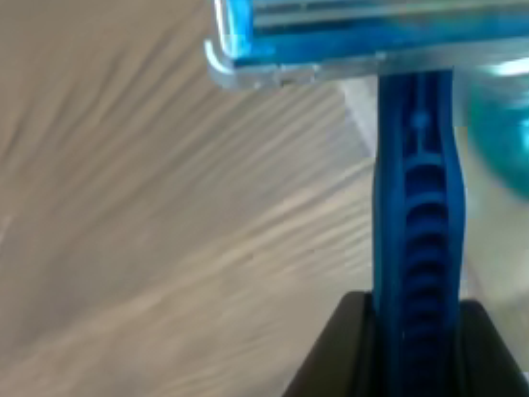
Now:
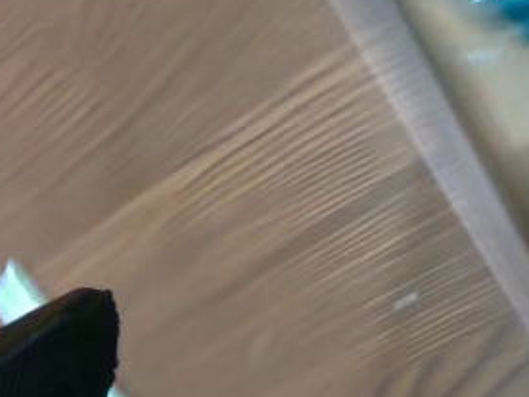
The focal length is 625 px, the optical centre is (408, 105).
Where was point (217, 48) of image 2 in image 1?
[182, 173]
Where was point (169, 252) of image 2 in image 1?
out of view
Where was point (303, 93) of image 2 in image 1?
[274, 228]
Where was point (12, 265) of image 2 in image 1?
out of view
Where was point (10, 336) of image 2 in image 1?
on the gripper
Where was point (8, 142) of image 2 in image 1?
out of view
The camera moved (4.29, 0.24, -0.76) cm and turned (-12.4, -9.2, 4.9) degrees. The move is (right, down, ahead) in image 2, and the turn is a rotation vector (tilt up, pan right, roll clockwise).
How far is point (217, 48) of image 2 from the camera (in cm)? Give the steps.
Same point in image 1: (182, 173)
Lens distortion: small
Corrected for the turn = (182, 173) rotated by (12.4, 9.2, -4.9) degrees = (291, 51)
Disparity in x = 291 - 217 = 74 px
Pixels from centre = 291 - 408 = -117 px
Depth = (focal length * move right - pixels from centre * move ahead) / disparity = (625 * 4.29 - (-117) * (-0.76)) / 74 = (2681.25 - 88.92) / 74 = 2592.33 / 74 = 35.0 cm
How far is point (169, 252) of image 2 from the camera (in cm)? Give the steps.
Same point in image 1: out of view, so can't triangulate
Estimated depth ~ 36.2 cm
